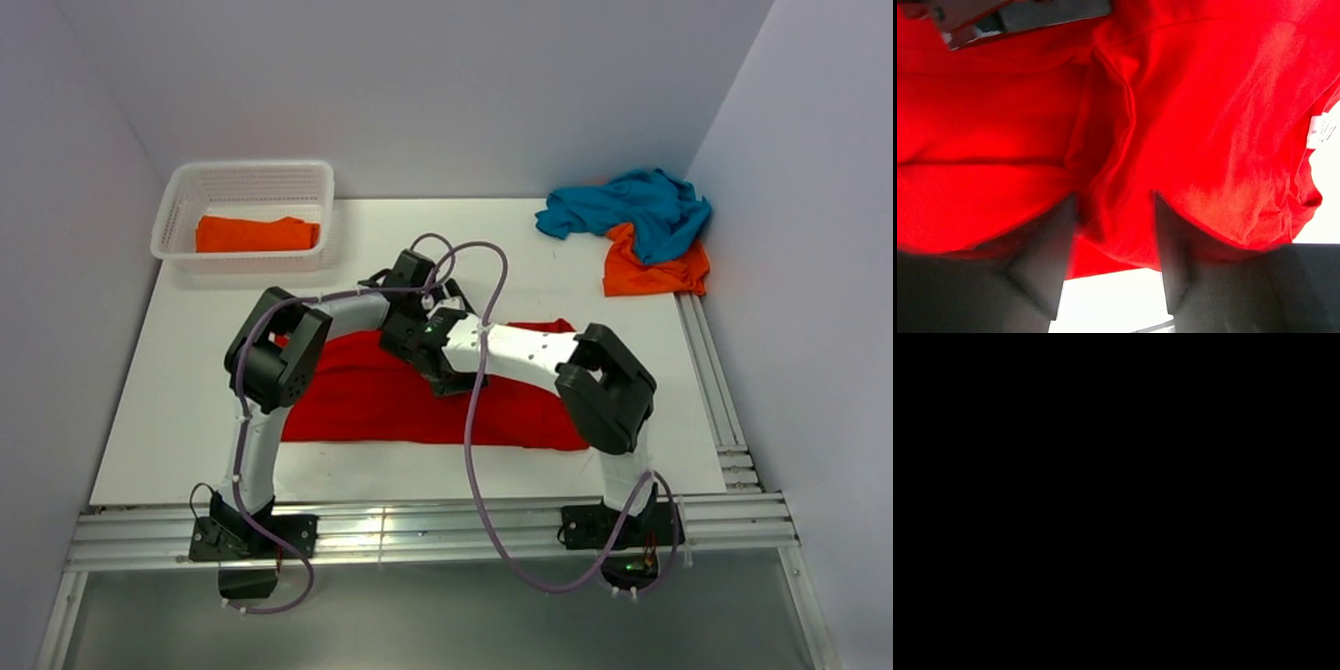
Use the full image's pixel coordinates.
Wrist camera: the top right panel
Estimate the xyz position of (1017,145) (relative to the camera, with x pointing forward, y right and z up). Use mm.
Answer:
(156, -62, 11)

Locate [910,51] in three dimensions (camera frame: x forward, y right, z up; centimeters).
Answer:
(12.1, -9.6, 5.1)

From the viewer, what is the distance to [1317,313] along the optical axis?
29 mm

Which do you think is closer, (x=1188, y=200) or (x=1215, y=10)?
(x=1215, y=10)

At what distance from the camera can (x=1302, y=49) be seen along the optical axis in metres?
0.183

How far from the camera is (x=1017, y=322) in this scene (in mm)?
75

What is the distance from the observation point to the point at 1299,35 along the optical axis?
0.583 ft

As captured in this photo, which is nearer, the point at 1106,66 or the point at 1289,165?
the point at 1106,66

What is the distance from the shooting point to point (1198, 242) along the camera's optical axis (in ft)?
0.268

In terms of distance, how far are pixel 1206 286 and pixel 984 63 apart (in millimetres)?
138

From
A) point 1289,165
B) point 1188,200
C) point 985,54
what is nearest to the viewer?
point 985,54

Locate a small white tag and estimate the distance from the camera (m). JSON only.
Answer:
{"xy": [1323, 131], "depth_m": 0.212}

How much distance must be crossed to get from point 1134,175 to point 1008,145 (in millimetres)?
74

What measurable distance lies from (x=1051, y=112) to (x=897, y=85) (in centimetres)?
7.1

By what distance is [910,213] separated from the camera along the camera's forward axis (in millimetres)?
151

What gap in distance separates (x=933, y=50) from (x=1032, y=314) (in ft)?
0.401

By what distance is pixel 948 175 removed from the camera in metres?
0.151

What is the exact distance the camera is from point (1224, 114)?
0.569 feet
